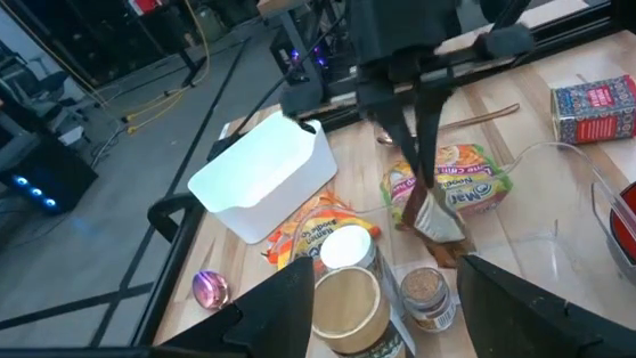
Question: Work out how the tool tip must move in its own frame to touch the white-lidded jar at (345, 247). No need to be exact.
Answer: left: 2 centimetres, then down: 8 centimetres, then forward: 18 centimetres

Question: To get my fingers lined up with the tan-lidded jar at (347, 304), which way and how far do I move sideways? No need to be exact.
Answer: left: 2 centimetres

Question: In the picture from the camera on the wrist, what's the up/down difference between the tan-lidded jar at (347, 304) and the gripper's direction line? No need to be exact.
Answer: down: 10 centimetres

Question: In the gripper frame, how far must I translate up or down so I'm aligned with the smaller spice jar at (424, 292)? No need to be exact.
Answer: down: 12 centimetres

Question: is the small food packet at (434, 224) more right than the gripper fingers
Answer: yes

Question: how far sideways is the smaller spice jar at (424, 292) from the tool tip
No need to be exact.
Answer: right: 5 centimetres

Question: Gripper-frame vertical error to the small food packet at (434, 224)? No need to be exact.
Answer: down: 5 centimetres

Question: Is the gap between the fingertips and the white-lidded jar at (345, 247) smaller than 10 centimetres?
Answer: no

